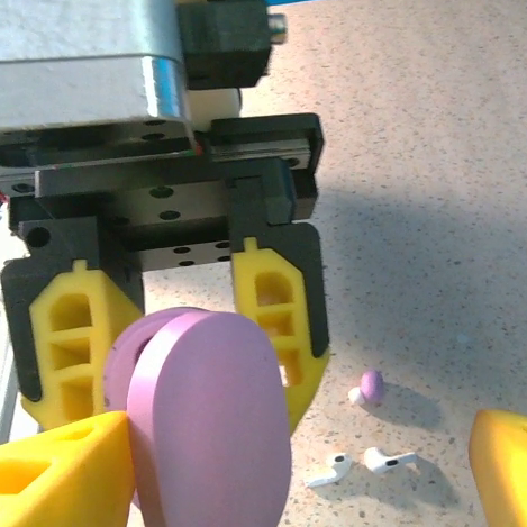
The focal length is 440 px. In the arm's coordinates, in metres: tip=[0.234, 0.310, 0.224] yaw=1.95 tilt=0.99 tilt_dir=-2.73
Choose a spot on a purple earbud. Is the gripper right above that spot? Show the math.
Purple earbud: at (370, 387)
Going straight down, the gripper lands at: (319, 495)
Gap right in the image ≈ 0.036 m
Gap up in the image ≈ 0.064 m
Image right, in the arm's axes = (cos(yaw), sin(yaw)) = (cos(1.95), sin(1.95)) = (-0.370, 0.929)
Image up, in the arm's axes = (-sin(yaw), cos(yaw)) = (-0.929, -0.370)
Move = gap right × image right + gap up × image up = 0.036 × (-0.370, 0.929) + 0.064 × (-0.929, -0.370) = (-0.073, 0.010) m
New position = tip + move = (0.234, 0.310) + (-0.073, 0.010) = (0.161, 0.320) m
Distance to move = √((-0.073)² + 0.010²) = 0.074 m
Lined up (within 0.02 m)? 0.074 ≥ 0.02, so no
